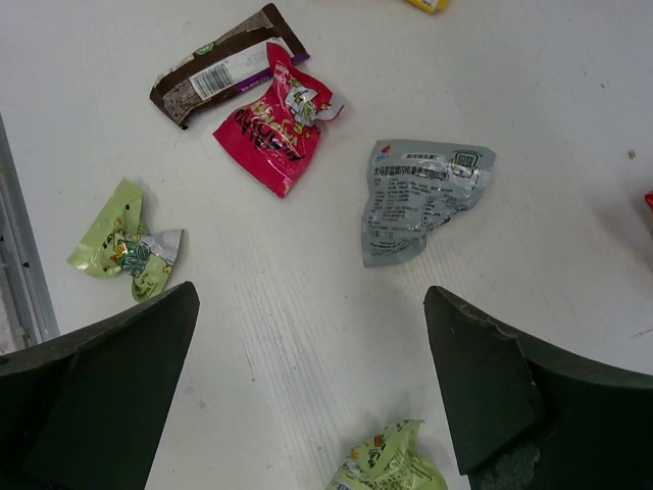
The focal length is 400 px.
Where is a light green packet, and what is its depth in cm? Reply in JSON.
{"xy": [116, 244], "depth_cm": 30.9}
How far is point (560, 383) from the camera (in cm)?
6.6
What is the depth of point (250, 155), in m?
0.322
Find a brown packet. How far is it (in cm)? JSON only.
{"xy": [230, 65], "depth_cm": 32.3}
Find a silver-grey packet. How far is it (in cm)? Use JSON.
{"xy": [420, 181], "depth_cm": 28.6}
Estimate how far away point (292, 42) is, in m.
0.334
